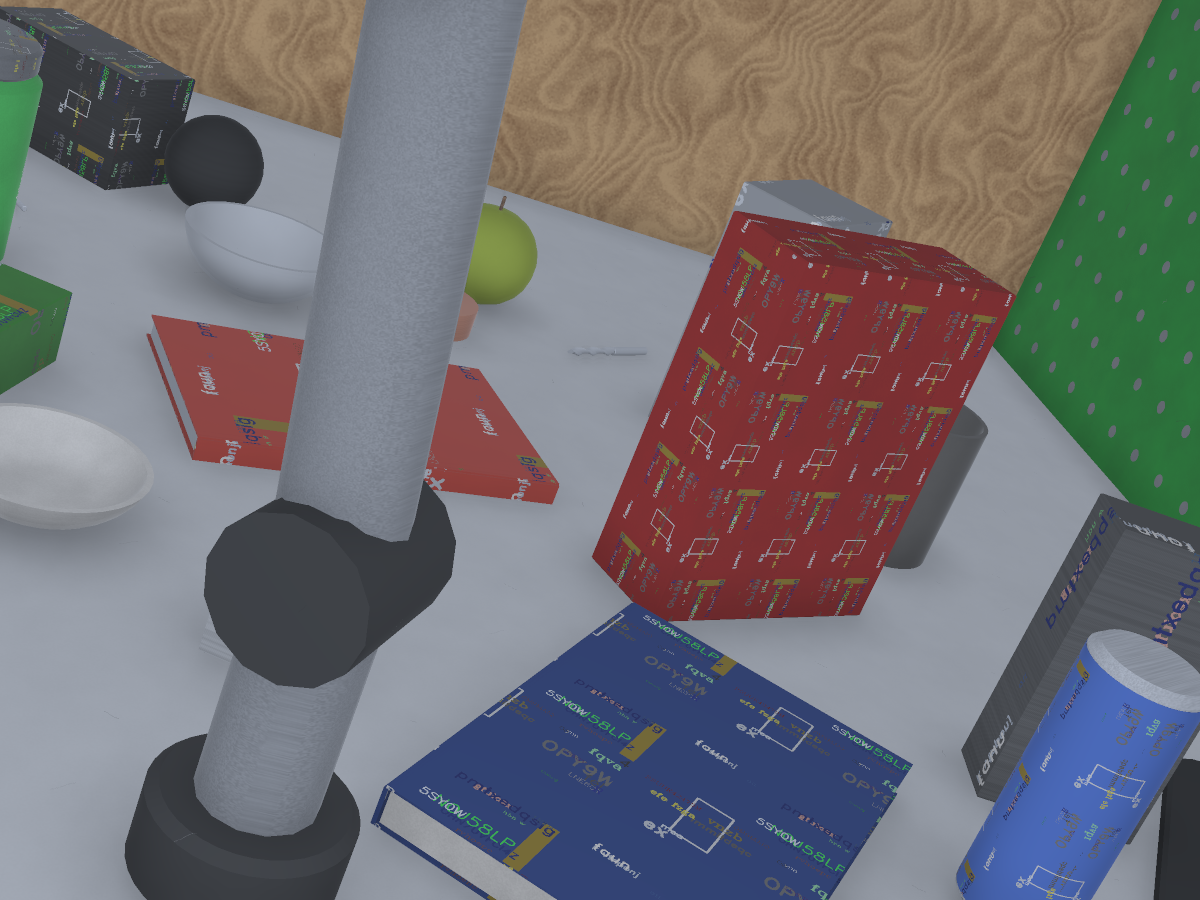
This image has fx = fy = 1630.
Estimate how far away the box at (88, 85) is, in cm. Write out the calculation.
True span: about 9.6 cm
Edges: (50, 158), (114, 37)
Span in pixels = sqrt((114 - 50)^2 + (158 - 37)^2) = 137 px
Distance = focal length * true span / span in pixels = 1630 * 9.6 / 137 = 114.2 cm
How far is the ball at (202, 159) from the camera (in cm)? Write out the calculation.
True span: about 6.4 cm
Edges: (164, 161), (262, 158)
Span in pixels = sqrt((262 - 164)^2 + (161 - 158)^2) = 98 px
Distance = focal length * true span / span in pixels = 1630 * 6.4 / 98 = 106.4 cm
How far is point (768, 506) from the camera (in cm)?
83.0
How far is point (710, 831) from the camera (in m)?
0.652
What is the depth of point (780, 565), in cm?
86.2
